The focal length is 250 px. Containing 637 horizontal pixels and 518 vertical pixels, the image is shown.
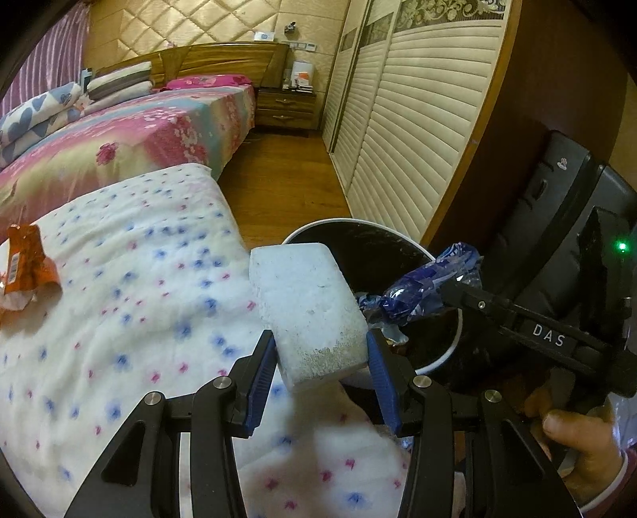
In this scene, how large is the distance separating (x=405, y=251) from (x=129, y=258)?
305 mm

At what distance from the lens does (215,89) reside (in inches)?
42.76

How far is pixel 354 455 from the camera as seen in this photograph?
11.0cm

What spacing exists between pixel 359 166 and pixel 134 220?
1107 mm

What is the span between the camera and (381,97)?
0.845 meters

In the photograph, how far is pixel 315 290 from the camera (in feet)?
0.409

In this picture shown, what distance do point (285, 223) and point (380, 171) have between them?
458 millimetres

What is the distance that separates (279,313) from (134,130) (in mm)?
678

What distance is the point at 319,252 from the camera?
14.3 centimetres

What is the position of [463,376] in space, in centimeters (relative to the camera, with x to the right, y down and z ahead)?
(36.9, 26.9, 52.8)

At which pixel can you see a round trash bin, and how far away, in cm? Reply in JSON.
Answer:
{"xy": [446, 355], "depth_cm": 18.6}

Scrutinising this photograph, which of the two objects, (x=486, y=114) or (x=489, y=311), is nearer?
(x=489, y=311)

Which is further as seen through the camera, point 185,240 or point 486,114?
point 486,114

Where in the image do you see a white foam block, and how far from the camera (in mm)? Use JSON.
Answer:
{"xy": [307, 307], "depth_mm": 117}

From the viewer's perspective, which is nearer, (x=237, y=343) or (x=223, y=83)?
(x=237, y=343)

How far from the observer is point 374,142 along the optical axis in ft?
3.093

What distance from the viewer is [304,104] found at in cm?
179.5

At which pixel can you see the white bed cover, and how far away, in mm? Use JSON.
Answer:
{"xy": [131, 319], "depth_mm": 133}

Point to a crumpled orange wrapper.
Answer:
(24, 265)

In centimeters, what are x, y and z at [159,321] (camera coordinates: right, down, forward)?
(-11.1, 3.3, 13.9)

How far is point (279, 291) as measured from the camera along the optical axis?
120 mm
